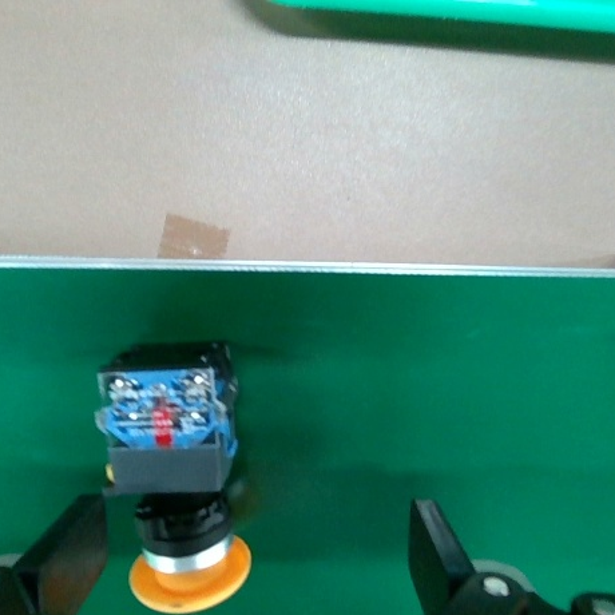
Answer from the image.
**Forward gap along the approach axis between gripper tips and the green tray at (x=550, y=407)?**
0.6 cm

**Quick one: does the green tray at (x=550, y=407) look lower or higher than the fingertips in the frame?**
Higher

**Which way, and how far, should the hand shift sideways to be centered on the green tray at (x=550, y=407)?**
Right: 9.3 cm

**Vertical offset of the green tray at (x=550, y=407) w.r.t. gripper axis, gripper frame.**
Up: 3.2 cm

